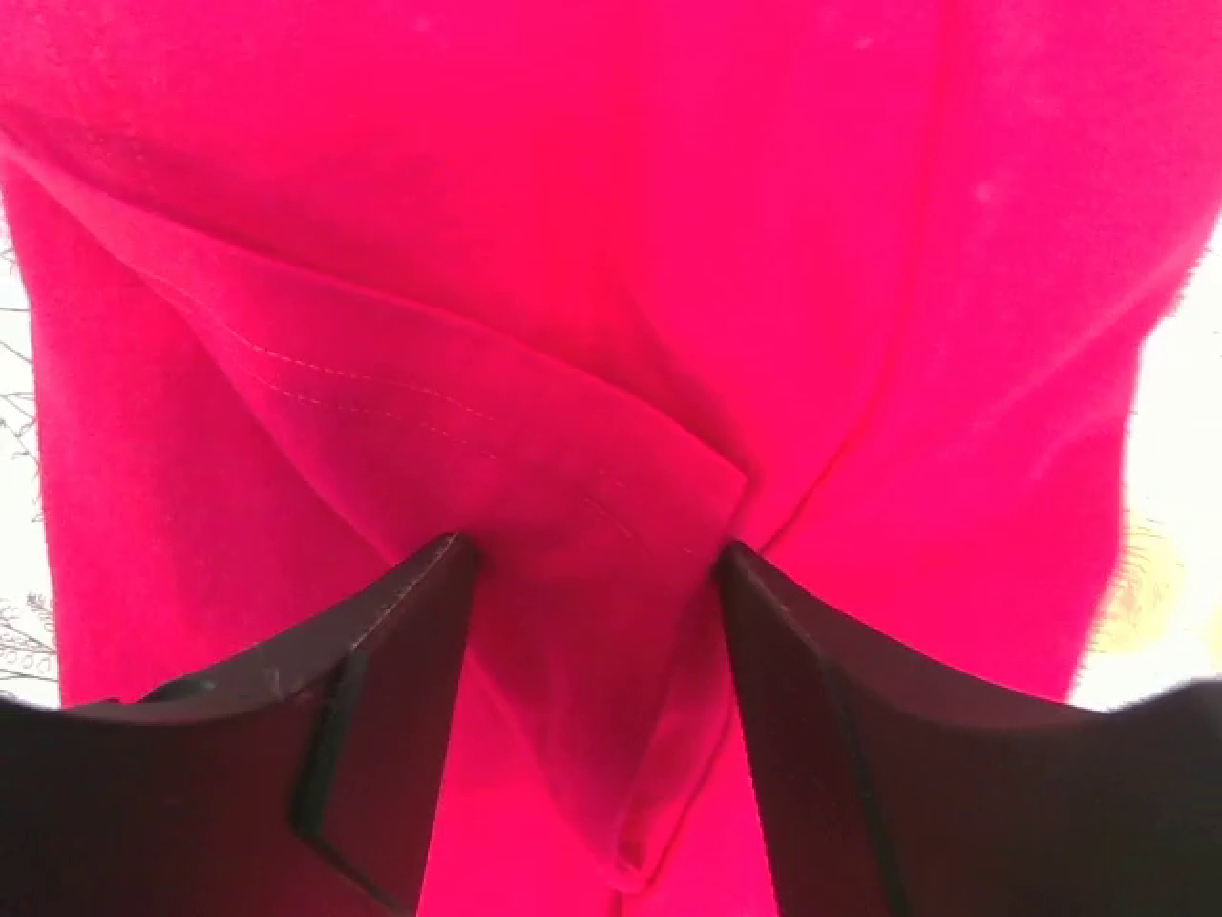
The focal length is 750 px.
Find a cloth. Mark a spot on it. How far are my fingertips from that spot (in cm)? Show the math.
Where the fingertips would meet: pixel (588, 556), depth ≈ 14.9 cm
Cloth: pixel (604, 287), depth ≈ 14.1 cm
Forward = object depth − fingertip depth = 14.1 − 14.9 = -0.8 cm
Right of the fingertips ≈ 0.3 cm
Down from the fingertips ≈ -5.1 cm
Straight-line distance = √(forward² + right² + down²) = √((-0.8)² + 0.3² + (-5.1)²) = 5.2 cm
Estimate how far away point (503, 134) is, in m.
0.134
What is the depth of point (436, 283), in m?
0.140
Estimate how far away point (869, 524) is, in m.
0.149
